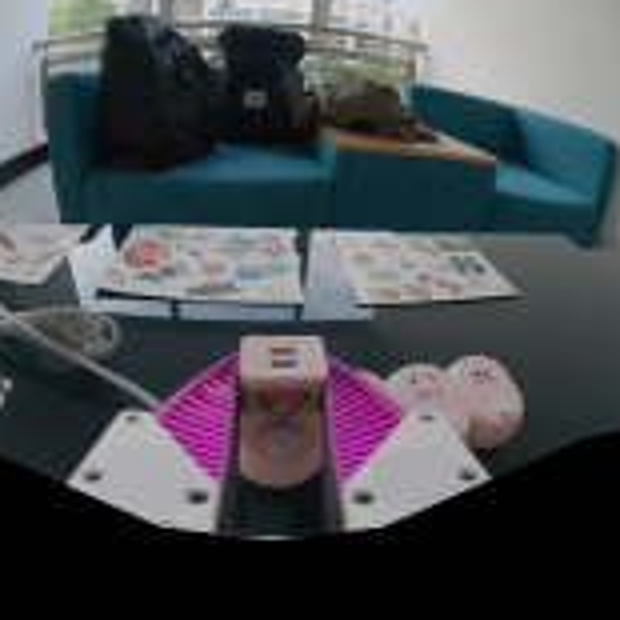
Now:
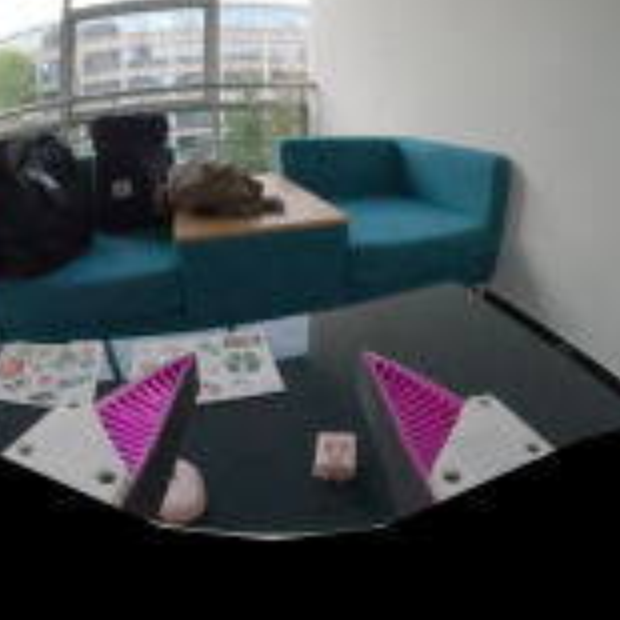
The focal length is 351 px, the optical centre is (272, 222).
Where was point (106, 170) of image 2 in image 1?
[237, 78]
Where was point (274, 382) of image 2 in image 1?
[505, 286]
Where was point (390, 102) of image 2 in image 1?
[507, 71]
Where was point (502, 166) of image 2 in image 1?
[612, 151]
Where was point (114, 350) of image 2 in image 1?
[306, 241]
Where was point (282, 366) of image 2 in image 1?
[502, 273]
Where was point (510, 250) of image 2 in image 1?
[609, 233]
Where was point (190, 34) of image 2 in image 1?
out of view
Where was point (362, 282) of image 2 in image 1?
[498, 230]
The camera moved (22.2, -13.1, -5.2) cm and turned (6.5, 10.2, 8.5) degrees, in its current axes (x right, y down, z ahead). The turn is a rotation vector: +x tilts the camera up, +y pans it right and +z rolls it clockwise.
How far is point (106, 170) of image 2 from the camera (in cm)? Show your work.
In image 1: (237, 78)
Lens distortion: too large to triangulate
Estimated depth ≈ 115.2 cm
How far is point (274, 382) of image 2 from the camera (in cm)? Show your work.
In image 1: (505, 286)
Lens distortion: too large to triangulate
Estimated depth ≈ 43.4 cm
